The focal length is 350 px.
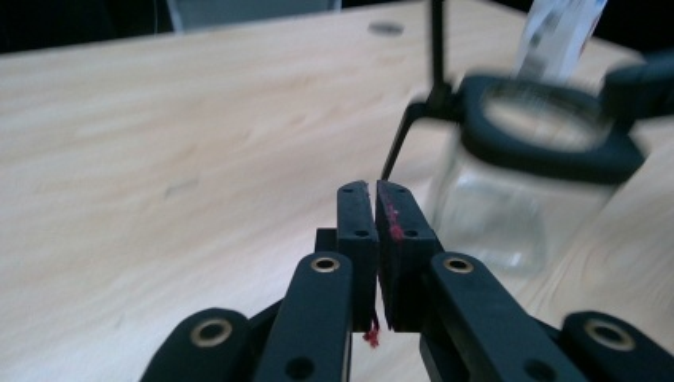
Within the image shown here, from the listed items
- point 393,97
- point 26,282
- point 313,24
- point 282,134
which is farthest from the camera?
point 313,24

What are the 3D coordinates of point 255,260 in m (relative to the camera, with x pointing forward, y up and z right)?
(0.188, -0.038, -0.044)

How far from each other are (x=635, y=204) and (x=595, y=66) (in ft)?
0.863

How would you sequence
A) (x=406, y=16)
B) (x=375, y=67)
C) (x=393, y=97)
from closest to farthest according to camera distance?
(x=393, y=97) < (x=375, y=67) < (x=406, y=16)

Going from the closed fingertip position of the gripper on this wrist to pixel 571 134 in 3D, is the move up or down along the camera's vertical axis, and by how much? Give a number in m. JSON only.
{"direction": "up", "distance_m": 0.036}

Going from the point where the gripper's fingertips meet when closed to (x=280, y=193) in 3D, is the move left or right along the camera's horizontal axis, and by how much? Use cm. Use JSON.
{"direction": "left", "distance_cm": 4.7}

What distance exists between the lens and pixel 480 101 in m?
0.162

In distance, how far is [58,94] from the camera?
11.75 inches

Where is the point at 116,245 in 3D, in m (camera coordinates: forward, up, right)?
(0.190, -0.031, -0.121)

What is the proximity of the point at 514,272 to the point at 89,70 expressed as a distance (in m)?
0.402

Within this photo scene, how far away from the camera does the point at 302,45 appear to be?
0.406 m

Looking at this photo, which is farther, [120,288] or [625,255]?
[625,255]

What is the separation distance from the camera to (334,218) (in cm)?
21.2

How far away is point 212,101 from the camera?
11.99 inches

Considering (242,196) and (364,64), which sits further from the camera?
(364,64)

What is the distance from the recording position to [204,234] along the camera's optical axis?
19.8cm

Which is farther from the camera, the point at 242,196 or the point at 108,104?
the point at 108,104

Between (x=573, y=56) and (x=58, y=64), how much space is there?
477 millimetres

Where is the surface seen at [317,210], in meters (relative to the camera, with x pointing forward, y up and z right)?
(0.217, -0.013, -0.012)

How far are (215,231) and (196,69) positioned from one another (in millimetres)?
220

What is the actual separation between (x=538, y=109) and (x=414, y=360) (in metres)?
0.144

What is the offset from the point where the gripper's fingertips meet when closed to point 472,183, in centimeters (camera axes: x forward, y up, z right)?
(6.4, 1.0, 6.0)

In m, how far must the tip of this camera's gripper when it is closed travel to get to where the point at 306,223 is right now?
0.101

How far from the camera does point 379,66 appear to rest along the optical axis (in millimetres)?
377

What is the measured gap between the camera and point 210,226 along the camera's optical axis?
203mm

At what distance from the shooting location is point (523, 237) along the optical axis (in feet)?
0.673

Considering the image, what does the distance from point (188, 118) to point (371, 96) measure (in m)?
0.164
